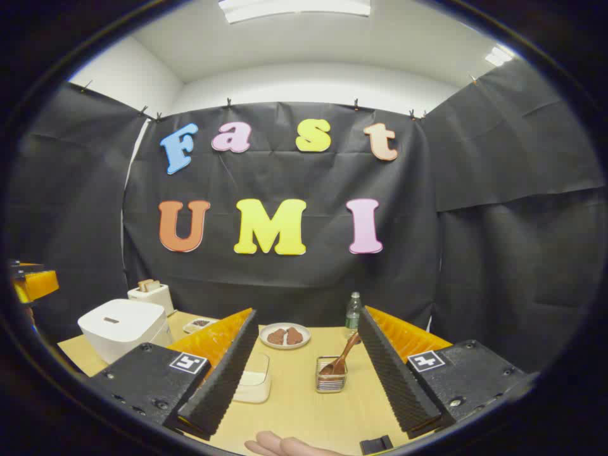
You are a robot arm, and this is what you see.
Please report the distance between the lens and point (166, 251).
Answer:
The camera is 870mm from point (166, 251).
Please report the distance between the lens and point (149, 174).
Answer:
The camera is 859mm from point (149, 174).
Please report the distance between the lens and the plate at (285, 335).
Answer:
The camera is 695mm from the plate at (285, 335).
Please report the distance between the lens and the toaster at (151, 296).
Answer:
The camera is 614mm from the toaster at (151, 296).
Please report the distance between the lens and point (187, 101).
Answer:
The camera is 1038mm from point (187, 101).
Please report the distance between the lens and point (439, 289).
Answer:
The camera is 876mm from point (439, 289).
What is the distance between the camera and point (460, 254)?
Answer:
Maybe 763mm.
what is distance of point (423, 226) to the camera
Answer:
I'd estimate 955mm.
